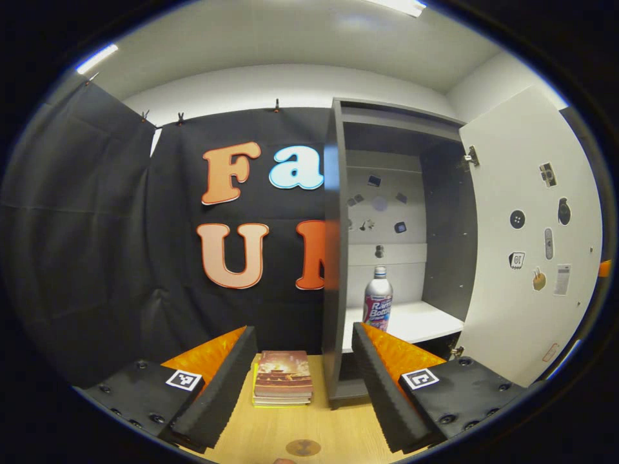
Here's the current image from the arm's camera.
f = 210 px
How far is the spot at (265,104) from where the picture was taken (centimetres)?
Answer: 95.8 centimetres
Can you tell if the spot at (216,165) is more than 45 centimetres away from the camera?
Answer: yes
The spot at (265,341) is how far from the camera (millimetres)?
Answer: 811 millimetres
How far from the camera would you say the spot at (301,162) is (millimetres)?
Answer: 847 millimetres
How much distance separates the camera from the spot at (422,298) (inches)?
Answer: 26.1 inches
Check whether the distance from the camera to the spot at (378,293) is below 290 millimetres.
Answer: no
